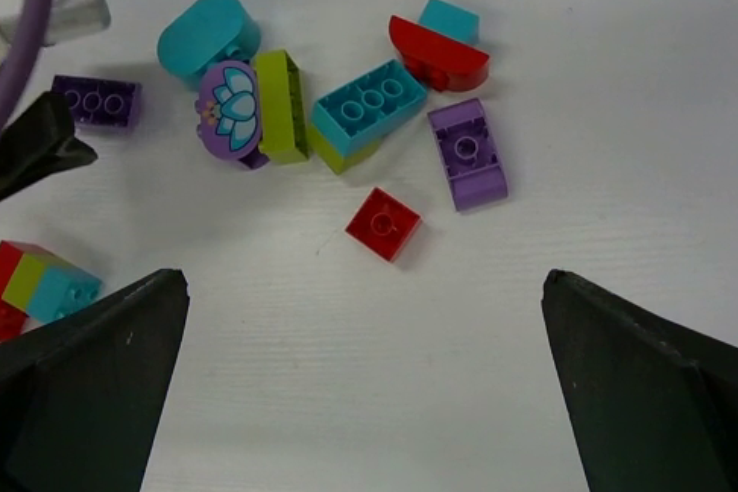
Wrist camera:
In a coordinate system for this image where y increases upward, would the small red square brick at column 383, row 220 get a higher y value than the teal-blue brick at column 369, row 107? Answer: no
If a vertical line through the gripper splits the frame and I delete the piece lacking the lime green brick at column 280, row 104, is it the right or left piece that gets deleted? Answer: right
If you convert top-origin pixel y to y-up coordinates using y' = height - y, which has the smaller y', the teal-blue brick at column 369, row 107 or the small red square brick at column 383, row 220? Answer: the small red square brick
